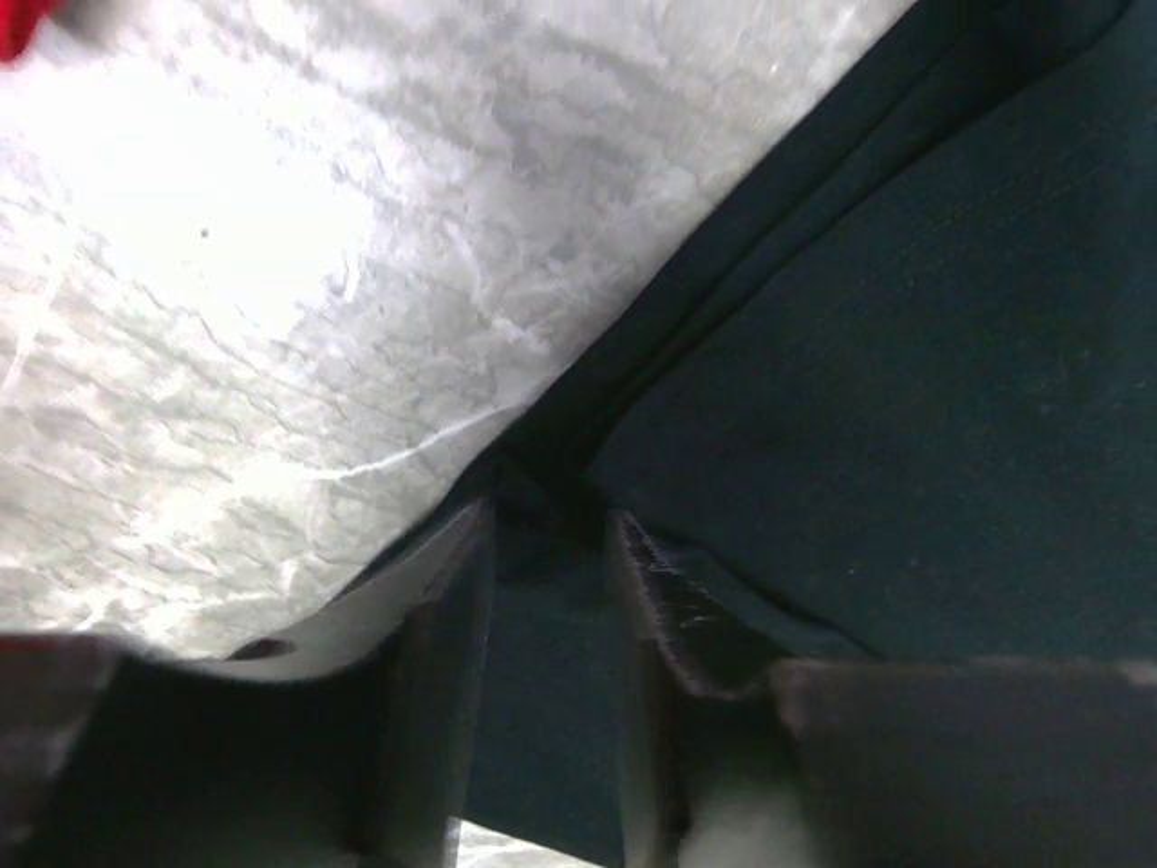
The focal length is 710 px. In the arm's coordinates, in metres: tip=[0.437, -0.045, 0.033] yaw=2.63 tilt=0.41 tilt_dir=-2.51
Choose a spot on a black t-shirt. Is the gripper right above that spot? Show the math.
Black t-shirt: pixel (904, 362)
Where the gripper would land: (537, 476)
Error right in the image: about 0.084 m
Error up in the image: about 0.026 m
Image right, in the arm's axes = (cos(yaw), sin(yaw)) = (cos(2.63), sin(2.63)) = (-0.872, 0.490)
Image up, in the arm's axes = (-sin(yaw), cos(yaw)) = (-0.490, -0.872)
Move = error right * image right + error up * image up = 0.084 * (-0.872, 0.490) + 0.026 * (-0.490, -0.872) = (-0.086, 0.018) m
Goal = tip + move = (0.437, -0.045) + (-0.086, 0.018) = (0.351, -0.027) m
Length of the move = sqrt((-0.086)^2 + 0.018^2) = 0.088 m
Lined up (within 0.02 m)? 0.088 >= 0.02, so no
